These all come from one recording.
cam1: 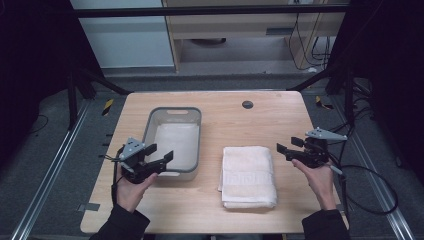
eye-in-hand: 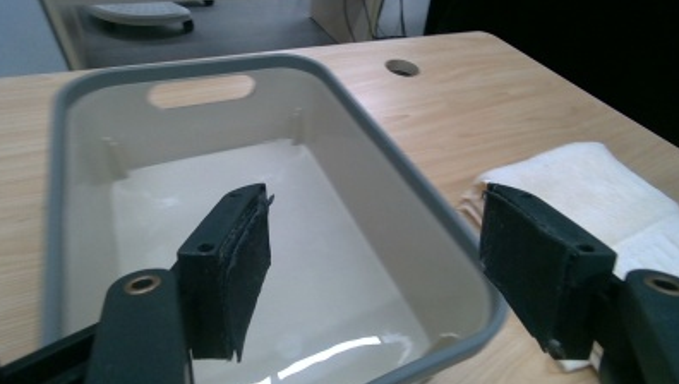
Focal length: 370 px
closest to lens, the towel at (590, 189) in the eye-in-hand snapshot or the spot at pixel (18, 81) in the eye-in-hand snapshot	The towel at (590, 189) in the eye-in-hand snapshot.
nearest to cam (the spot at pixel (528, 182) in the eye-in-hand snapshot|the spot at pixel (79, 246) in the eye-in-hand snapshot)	The spot at pixel (79, 246) in the eye-in-hand snapshot.
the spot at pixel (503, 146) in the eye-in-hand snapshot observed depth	16.5 inches.
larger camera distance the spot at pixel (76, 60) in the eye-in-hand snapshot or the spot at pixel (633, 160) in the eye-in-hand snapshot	The spot at pixel (76, 60) in the eye-in-hand snapshot.
